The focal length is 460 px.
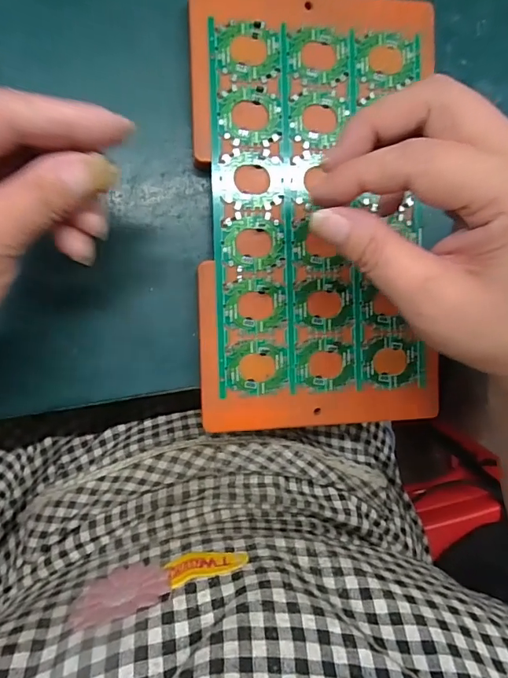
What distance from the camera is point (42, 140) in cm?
16.3

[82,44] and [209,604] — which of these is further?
[82,44]

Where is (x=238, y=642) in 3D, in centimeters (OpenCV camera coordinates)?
(-0.5, 10.5, 16.0)

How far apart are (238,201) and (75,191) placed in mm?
102

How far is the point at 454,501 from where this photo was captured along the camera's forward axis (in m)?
0.591

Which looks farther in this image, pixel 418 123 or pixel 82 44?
pixel 82 44

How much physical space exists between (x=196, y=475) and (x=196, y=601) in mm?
111

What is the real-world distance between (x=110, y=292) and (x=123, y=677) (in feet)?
0.580

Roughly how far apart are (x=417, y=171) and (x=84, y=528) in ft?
0.872

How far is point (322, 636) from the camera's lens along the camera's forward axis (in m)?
0.169

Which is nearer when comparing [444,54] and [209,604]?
[209,604]

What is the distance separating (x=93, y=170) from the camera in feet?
0.553

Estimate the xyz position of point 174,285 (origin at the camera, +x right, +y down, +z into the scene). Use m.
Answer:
(-0.045, -0.031, 0.263)

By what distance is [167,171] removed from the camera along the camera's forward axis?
260 millimetres

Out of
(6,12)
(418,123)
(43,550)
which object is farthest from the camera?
(43,550)

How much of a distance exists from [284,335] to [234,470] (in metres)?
0.099

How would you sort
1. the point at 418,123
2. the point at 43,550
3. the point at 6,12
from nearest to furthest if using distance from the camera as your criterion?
the point at 418,123 < the point at 6,12 < the point at 43,550

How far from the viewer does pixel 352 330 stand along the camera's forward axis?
0.866 ft

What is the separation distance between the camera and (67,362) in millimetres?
253

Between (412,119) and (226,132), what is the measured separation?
0.110 metres

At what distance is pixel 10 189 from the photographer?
0.164 metres

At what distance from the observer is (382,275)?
18.1 cm

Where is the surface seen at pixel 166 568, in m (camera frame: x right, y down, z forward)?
(-0.038, 0.100, 0.202)
